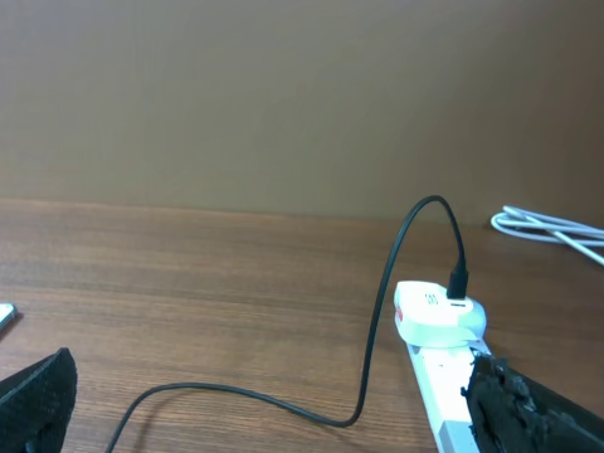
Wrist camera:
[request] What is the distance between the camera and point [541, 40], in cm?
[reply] 55.3
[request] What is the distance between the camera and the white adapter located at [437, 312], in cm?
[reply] 34.6
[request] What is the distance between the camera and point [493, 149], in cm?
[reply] 61.6
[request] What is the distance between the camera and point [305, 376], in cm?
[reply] 34.4
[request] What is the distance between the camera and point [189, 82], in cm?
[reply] 56.0
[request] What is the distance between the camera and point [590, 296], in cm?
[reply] 49.8
